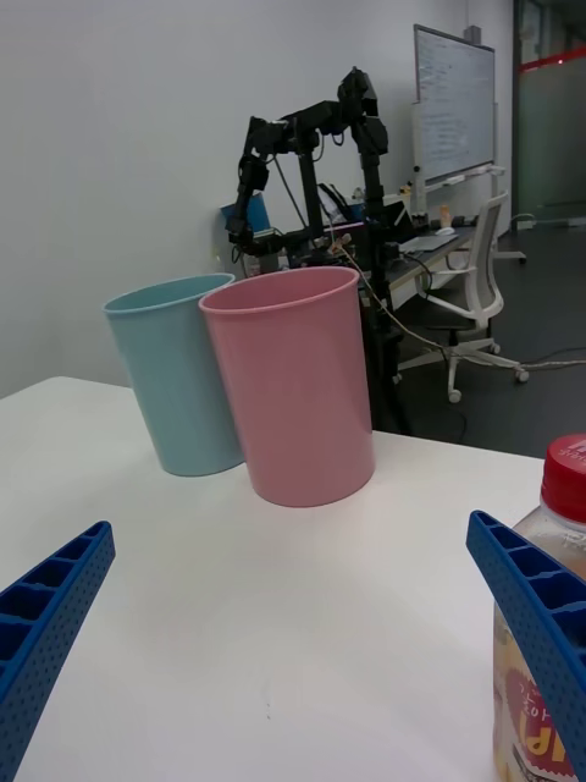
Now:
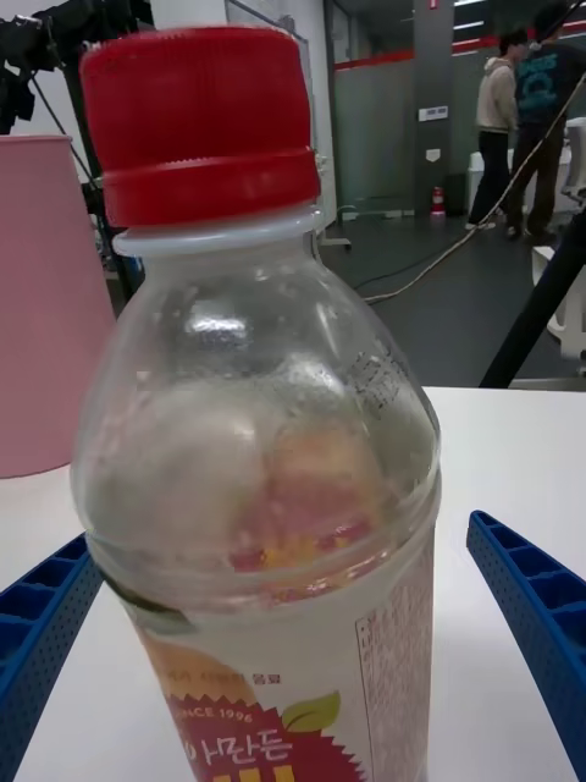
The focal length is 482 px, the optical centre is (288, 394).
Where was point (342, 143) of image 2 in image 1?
[522, 148]
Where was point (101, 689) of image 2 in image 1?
[402, 669]
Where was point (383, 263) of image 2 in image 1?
[564, 279]
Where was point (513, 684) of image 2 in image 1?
out of view
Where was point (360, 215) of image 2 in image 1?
[538, 224]
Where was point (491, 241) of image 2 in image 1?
out of view
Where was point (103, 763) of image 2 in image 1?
[415, 712]
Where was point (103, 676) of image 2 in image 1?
[401, 661]
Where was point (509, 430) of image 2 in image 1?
out of view
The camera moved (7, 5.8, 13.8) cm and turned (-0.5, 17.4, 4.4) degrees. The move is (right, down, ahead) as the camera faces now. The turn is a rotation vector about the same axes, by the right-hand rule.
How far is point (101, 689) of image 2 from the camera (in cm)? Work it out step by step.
Match in image 1: (402, 669)
Lens distortion: small
Without the rotation = (402, 669) rotated by (0.5, -17.4, -4.4) degrees = (273, 652)
Disparity in x = 273 - 101 = 172 px
Pixels from centre = 273 - 288 = -15 px
Depth = (focal length × move right - pixels from centre × move ahead) / disparity = (482 × 7 - (-15) × 13.8) / 172 = (3374 - (-207)) / 172 = 3581 / 172 = 20.8 cm
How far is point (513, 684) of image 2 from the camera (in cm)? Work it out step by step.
Match in image 1: out of view, so can't triangulate
Depth by eye ≈ 18.4 cm
